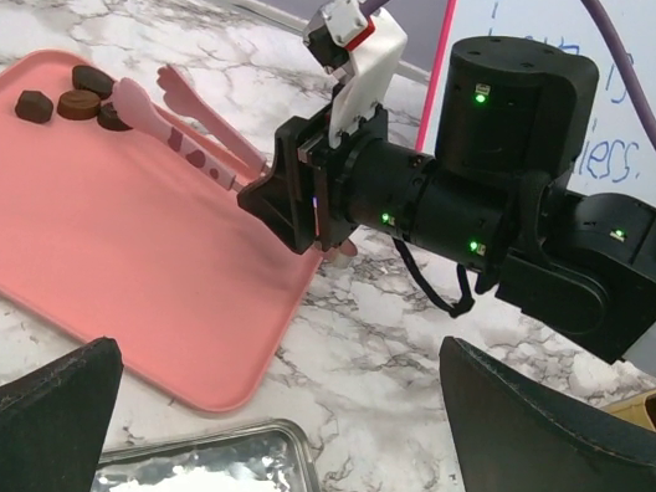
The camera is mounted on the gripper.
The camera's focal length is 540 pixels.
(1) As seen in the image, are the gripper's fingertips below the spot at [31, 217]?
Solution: Yes.
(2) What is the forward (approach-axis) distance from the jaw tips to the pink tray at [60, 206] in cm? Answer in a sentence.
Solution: The approach-axis offset between the TCP and the pink tray at [60, 206] is 23.1 centimeters.
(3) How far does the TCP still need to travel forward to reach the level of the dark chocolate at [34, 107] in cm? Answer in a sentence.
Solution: Measured along the approach axis, the fingertips are short of the dark chocolate at [34, 107] by 30.1 centimeters.
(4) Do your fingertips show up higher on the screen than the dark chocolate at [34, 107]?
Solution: No.
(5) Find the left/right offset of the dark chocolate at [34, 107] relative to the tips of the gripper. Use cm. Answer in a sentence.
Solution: The side-to-side move that centers the gripper on the dark chocolate at [34, 107] is 20.6 centimeters left.
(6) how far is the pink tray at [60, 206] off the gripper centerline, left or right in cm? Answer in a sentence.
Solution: Lining my fingers up with the pink tray at [60, 206] takes a sideways move of 18.0 centimeters left.
